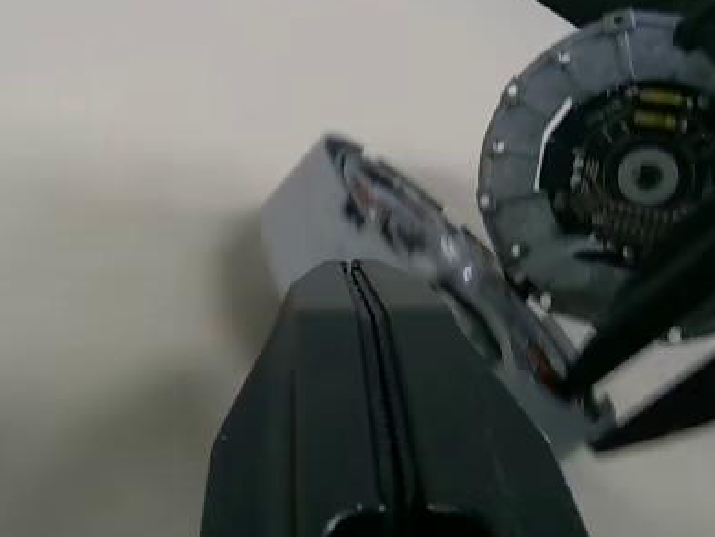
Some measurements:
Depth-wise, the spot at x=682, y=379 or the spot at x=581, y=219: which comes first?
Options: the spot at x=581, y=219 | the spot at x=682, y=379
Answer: the spot at x=682, y=379
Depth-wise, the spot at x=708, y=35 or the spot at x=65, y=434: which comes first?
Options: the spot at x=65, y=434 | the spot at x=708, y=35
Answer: the spot at x=65, y=434
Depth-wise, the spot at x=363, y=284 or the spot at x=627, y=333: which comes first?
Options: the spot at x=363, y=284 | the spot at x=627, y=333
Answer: the spot at x=363, y=284
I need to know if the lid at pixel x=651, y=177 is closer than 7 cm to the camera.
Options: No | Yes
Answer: No
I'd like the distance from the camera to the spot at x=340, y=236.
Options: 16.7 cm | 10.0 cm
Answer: 16.7 cm
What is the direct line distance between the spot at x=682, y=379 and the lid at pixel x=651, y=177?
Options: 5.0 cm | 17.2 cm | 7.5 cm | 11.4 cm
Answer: 5.0 cm
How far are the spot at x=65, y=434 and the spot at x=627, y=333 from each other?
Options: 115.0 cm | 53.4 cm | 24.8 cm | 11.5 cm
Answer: 11.5 cm
